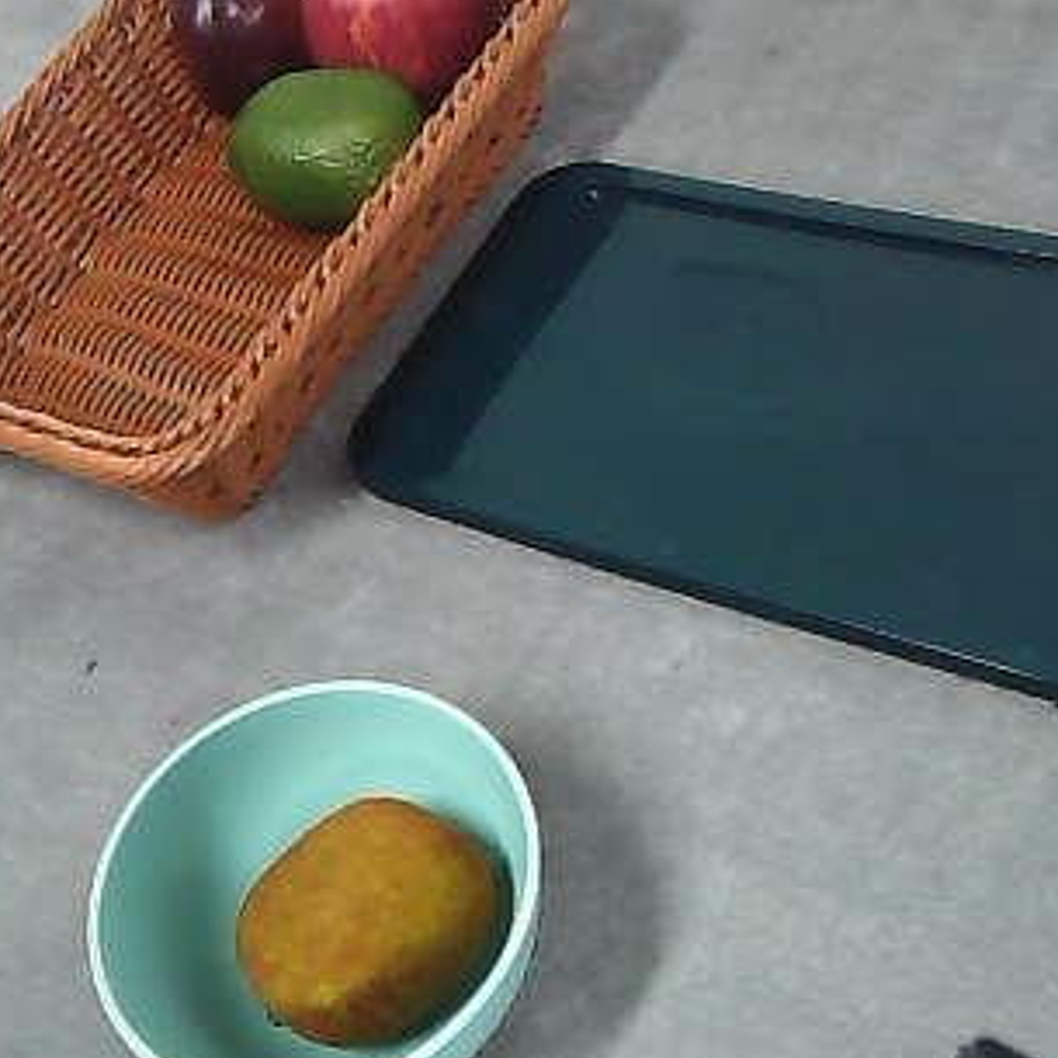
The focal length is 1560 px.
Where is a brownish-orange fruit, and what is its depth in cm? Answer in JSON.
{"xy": [369, 917], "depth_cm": 39.5}
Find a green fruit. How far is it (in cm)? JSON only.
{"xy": [324, 137], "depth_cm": 55.5}
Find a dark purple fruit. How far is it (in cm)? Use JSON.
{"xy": [244, 19], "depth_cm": 59.1}
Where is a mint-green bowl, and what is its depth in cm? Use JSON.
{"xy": [168, 882], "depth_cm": 42.8}
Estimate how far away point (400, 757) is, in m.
0.436
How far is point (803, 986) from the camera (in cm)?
40.1
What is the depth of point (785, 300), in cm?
52.3
